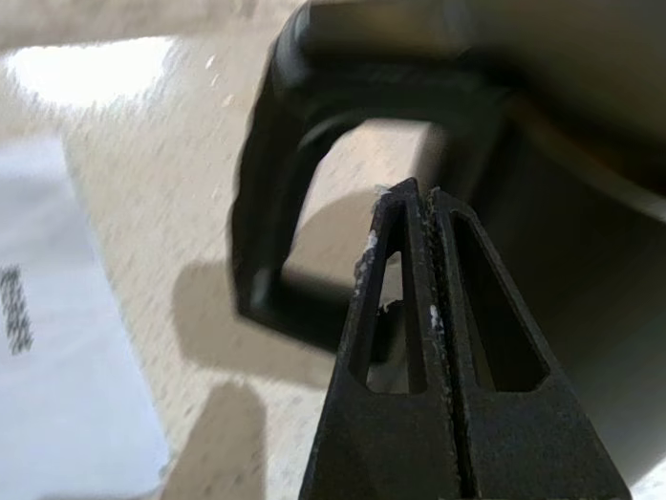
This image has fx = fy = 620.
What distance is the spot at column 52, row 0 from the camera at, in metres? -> Roughly 1.79 metres.
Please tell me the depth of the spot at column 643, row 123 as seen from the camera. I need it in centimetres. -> Roughly 11 centimetres.
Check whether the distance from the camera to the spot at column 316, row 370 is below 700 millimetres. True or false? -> True.
